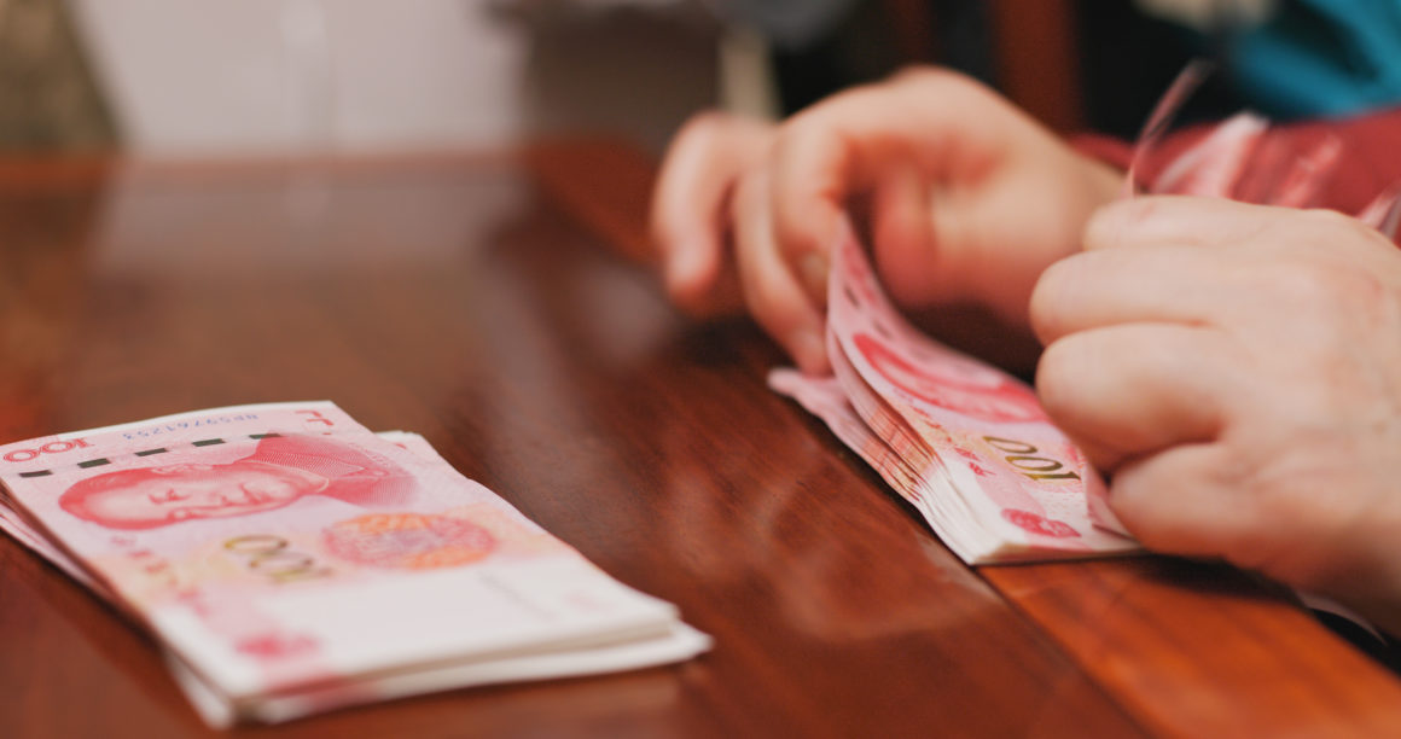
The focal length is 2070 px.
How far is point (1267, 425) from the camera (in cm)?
35.1
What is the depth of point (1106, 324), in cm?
37.2
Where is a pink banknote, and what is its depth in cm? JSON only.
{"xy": [965, 428], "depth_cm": 42.5}
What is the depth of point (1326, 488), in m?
0.35
